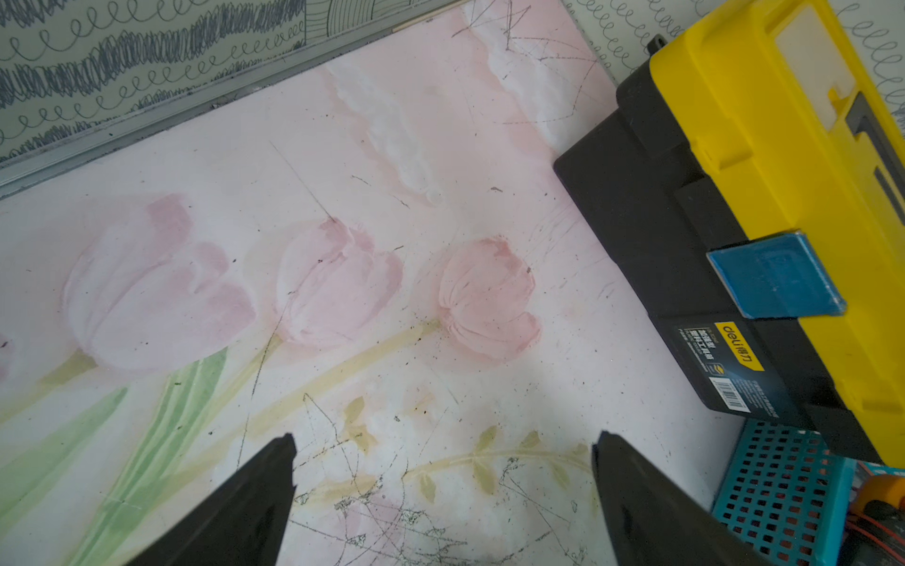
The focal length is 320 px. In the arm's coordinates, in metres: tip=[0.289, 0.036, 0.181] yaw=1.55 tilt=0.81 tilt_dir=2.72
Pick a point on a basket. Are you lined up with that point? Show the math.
Basket: at (780, 503)
Going straight down, the gripper lands at: (365, 401)
Gap right in the picture ≈ 0.381 m
Gap up in the picture ≈ -0.093 m
Picture right, in the arm's axes = (cos(yaw), sin(yaw)) = (cos(1.55), sin(1.55)) = (0.021, 1.000)
Picture up, in the arm's axes = (-sin(yaw), cos(yaw)) = (-1.000, 0.021)
Move = gap right × picture right + gap up × picture up = 0.381 × (0.021, 1.000) + (-0.093) × (-1.000, 0.021) = (0.101, 0.379) m
Goal = tip + move = (0.289, 0.036) + (0.101, 0.379) = (0.390, 0.415) m
Length of the move = √(0.101² + 0.379²) = 0.392 m
Lined up (within 0.02 m)? 0.392 ≥ 0.02, so no
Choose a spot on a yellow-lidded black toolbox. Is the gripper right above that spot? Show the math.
Yellow-lidded black toolbox: at (736, 181)
Going straight down, the gripper lands at: (365, 401)
Gap right in the picture ≈ 0.223 m
Gap up in the picture ≈ 0.141 m
Picture right, in the arm's axes = (cos(yaw), sin(yaw)) = (cos(1.55), sin(1.55)) = (0.021, 1.000)
Picture up, in the arm's axes = (-sin(yaw), cos(yaw)) = (-1.000, 0.021)
Move = gap right × picture right + gap up × picture up = 0.223 × (0.021, 1.000) + 0.141 × (-1.000, 0.021) = (-0.136, 0.226) m
Goal = tip + move = (0.289, 0.036) + (-0.136, 0.226) = (0.153, 0.262) m
Length of the move = √((-0.136)² + 0.226²) = 0.264 m
Lined up (within 0.02 m)? 0.264 ≥ 0.02, so no
